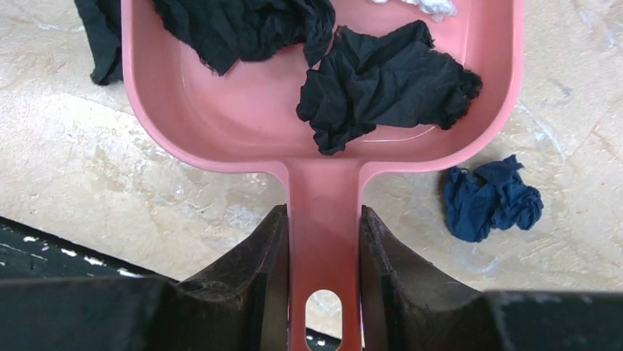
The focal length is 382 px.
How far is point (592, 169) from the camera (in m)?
0.222
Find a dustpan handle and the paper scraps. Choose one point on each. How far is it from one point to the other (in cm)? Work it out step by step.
Dustpan handle: at (324, 181), depth ≈ 13.0 cm
Paper scraps: at (384, 98), depth ≈ 14.3 cm
Gap in the image plane ≈ 3.8 cm
Depth gap = 14.3 − 13.0 = 1.3 cm
Straight-line distance = √(gap in the image plane² + depth gap²) = √(3.8² + 1.3²) = 4.0 cm
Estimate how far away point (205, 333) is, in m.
0.047
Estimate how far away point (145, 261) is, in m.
0.215
